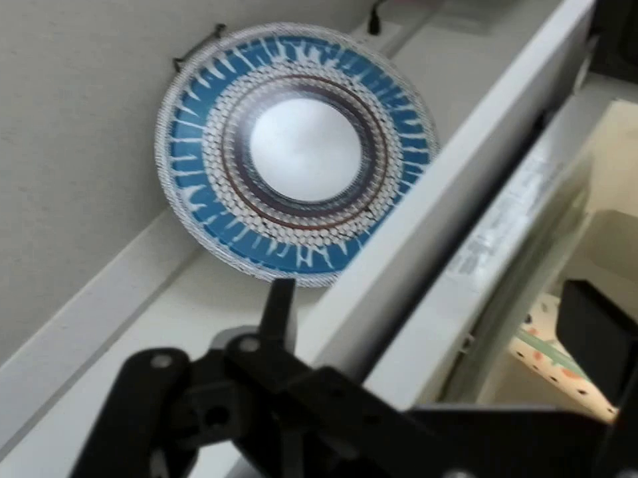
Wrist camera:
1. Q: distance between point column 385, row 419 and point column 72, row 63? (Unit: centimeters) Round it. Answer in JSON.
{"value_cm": 65}
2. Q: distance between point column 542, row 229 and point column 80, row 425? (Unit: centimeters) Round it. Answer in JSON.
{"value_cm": 64}
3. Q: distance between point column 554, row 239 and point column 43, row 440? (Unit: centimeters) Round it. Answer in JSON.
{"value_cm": 68}
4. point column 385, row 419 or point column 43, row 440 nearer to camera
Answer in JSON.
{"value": "point column 385, row 419"}
